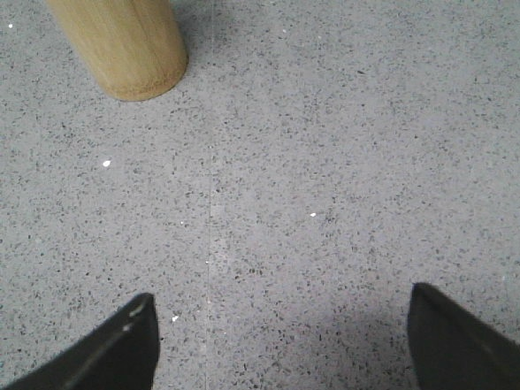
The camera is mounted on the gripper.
- can u tell if the bamboo cylinder is left or right of gripper
1) right
2) left
- 2)
- How far must the end effector move forward until its tips are level with the bamboo cylinder?
1) 8.8in
2) 4.3in
- 1)
